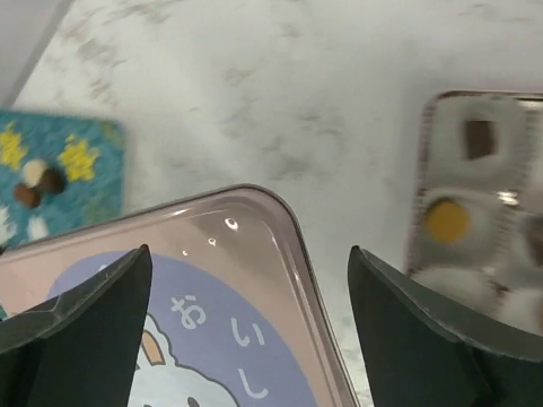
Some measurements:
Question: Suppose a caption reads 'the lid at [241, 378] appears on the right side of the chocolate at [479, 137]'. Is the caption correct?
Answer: No.

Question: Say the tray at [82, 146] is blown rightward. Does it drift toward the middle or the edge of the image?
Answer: The middle.

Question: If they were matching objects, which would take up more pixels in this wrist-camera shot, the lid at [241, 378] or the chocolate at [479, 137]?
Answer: The lid.

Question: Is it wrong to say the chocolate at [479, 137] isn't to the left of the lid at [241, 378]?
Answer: No.

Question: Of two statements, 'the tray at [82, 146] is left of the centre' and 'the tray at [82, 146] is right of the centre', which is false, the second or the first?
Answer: The second.

